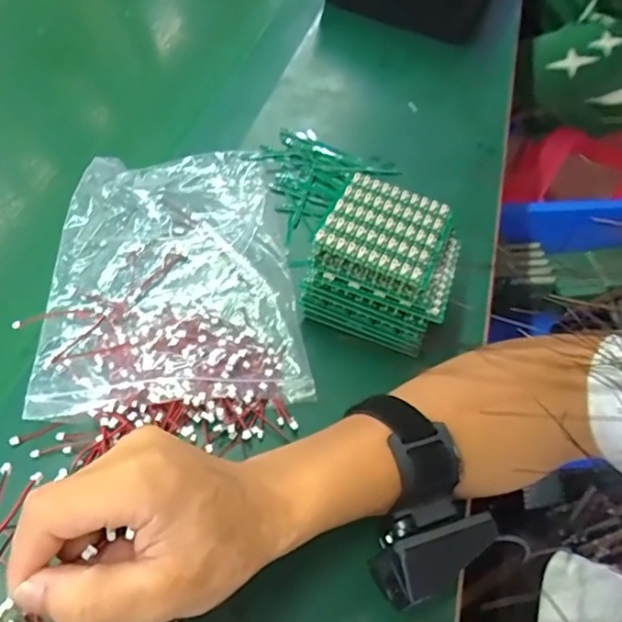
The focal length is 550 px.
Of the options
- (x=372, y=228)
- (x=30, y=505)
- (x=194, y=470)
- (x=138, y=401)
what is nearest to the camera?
(x=30, y=505)

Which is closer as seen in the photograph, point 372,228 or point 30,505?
point 30,505

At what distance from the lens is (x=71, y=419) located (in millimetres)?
328

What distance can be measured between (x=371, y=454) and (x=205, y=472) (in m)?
0.087

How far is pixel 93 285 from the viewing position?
1.311ft

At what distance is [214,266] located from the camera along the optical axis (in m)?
0.421

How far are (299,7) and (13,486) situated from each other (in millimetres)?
598

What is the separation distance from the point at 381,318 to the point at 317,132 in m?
0.242

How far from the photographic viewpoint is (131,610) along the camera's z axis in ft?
0.669

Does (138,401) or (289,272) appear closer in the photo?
(138,401)

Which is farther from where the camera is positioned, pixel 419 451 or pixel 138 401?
pixel 138 401

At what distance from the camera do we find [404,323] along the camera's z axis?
0.370 meters

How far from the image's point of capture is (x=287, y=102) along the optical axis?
23.05 inches

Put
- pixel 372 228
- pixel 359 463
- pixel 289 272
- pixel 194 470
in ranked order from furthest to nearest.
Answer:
pixel 289 272 → pixel 372 228 → pixel 359 463 → pixel 194 470

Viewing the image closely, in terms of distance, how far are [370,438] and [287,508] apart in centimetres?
5.8

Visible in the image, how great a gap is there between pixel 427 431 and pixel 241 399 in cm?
12.4

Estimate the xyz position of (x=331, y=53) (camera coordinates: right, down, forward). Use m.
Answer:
(0.024, -0.300, 0.642)

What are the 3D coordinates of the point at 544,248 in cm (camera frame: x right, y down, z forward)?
(38.9, -10.5, 91.6)

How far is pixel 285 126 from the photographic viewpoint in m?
0.558

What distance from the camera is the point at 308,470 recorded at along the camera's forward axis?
26.8 cm

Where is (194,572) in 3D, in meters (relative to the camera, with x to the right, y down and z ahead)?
(-0.046, 0.103, 0.216)

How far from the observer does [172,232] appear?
17.23 inches

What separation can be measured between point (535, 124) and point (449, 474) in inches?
46.23
